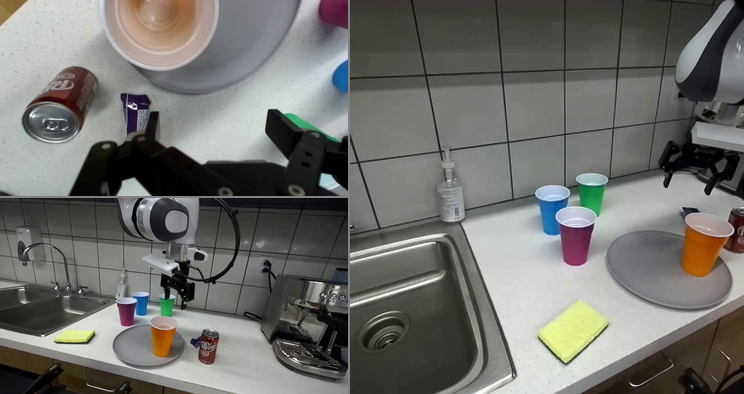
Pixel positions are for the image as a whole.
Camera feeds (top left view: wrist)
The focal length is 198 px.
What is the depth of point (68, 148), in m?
0.35
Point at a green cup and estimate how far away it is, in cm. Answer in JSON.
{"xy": [302, 122], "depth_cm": 36.1}
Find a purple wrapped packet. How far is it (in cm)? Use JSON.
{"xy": [136, 107], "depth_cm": 30.9}
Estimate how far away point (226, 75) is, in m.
0.32
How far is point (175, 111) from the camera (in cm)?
34.7
